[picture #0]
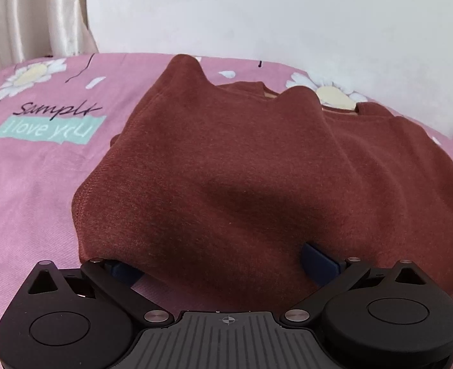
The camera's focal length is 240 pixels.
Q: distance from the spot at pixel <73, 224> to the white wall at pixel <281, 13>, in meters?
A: 0.413 metres
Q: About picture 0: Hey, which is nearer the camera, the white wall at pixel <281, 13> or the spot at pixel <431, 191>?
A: the spot at pixel <431, 191>
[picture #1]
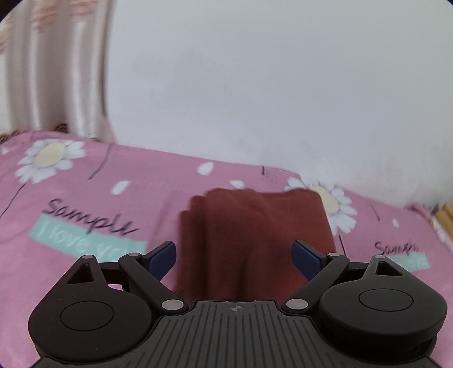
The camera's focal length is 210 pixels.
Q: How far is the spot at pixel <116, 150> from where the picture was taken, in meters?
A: 0.379 metres
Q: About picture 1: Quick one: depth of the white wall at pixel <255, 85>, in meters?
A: 0.328 metres
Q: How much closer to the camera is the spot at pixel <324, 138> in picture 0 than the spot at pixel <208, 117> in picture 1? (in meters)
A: 0.170 metres
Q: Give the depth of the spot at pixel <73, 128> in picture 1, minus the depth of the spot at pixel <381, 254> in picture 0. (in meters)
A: 0.233 metres
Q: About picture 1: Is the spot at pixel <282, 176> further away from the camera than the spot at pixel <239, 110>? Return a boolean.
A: true
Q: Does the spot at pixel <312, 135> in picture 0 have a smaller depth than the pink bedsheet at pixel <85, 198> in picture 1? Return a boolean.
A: true
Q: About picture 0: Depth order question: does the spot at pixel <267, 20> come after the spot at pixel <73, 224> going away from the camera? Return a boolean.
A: true
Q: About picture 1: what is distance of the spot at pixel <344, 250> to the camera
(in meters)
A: 0.326 metres
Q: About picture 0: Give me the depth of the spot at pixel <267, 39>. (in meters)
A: 0.357 metres
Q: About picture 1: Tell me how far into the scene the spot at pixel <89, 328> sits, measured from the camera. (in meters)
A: 0.041 metres
